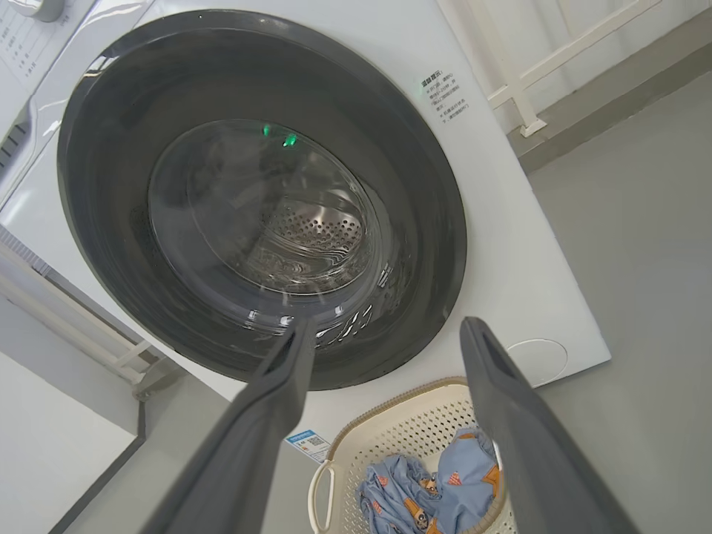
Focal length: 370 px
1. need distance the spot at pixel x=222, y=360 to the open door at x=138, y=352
not found
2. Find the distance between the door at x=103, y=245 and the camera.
45.9 centimetres
